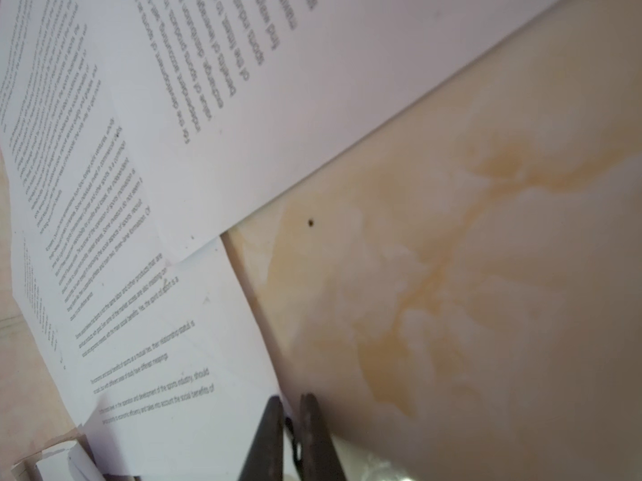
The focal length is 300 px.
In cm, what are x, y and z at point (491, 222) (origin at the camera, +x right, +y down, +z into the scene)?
(3.4, -0.3, 6.5)

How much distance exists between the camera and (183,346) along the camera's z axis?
0.421ft

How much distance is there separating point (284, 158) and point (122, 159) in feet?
0.306

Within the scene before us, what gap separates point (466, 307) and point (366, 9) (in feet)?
0.219

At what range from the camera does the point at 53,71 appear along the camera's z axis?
0.154 meters

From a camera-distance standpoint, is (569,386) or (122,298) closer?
(569,386)

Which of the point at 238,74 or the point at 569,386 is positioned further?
the point at 238,74

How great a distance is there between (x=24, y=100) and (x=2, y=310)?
0.270m

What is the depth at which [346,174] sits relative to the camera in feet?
0.257

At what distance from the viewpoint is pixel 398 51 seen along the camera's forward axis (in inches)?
2.69

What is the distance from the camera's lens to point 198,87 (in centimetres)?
10.0

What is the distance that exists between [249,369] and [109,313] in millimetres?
109

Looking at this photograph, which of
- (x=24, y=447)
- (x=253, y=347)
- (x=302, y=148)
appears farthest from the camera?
(x=24, y=447)

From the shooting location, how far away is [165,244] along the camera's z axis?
124 mm

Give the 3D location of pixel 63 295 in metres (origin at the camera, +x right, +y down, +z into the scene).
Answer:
(-0.184, 0.037, 0.197)

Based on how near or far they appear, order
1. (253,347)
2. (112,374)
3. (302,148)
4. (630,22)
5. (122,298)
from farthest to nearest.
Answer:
(112,374) → (122,298) → (253,347) → (302,148) → (630,22)

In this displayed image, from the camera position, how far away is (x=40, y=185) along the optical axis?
19.0 centimetres

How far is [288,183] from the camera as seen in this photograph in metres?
0.088

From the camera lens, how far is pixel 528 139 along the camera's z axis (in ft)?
0.197

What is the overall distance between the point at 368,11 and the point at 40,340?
0.344 meters

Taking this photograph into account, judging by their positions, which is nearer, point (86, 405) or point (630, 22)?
point (630, 22)

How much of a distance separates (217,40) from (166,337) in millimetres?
117

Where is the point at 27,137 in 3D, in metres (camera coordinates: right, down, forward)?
(-0.205, -0.068, 0.190)
